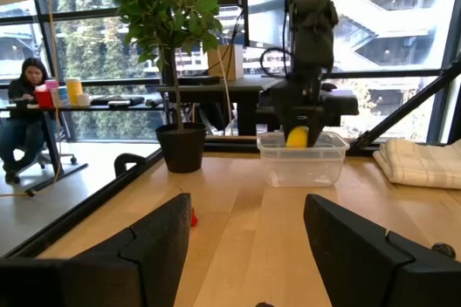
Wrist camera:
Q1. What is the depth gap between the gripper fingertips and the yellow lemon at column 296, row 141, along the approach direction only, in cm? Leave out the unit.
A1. 41.7

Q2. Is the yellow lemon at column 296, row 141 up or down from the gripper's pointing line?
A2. down

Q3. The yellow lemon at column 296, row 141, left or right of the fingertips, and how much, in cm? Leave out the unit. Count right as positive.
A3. 12.5

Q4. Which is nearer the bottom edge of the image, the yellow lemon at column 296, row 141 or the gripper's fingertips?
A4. the gripper's fingertips

